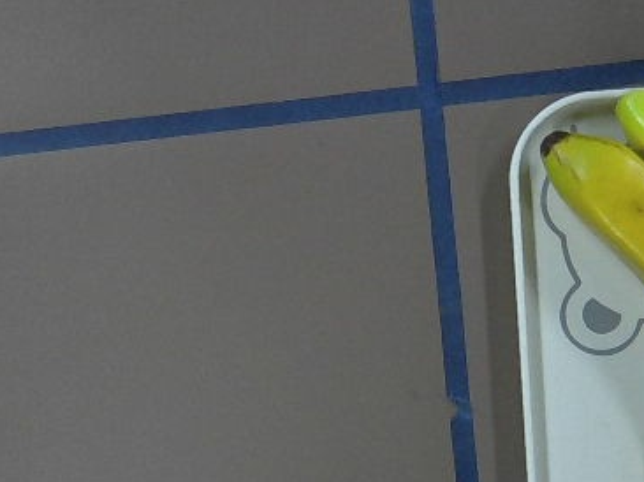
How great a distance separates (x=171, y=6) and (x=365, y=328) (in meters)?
0.162

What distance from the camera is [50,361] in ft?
1.194

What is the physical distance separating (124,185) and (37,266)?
2.09 inches

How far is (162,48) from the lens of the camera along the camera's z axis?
0.362 m

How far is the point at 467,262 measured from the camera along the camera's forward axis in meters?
0.356

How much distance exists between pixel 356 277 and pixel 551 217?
0.288 feet

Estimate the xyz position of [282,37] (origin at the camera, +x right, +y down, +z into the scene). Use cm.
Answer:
(-1.7, -8.7, 36.0)

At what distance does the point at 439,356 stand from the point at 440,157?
0.283 feet

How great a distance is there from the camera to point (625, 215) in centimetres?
31.9

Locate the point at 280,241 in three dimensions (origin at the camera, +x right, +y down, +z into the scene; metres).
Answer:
(-0.018, 0.001, 0.359)

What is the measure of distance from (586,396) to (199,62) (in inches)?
8.74

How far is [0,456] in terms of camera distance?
36.4cm

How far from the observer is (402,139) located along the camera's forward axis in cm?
35.7

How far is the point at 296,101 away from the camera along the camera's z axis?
359mm

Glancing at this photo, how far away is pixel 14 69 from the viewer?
365 millimetres

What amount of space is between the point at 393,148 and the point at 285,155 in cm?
4.6

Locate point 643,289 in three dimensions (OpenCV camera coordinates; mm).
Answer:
(139, 21, 352)

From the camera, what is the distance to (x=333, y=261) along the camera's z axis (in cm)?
35.8
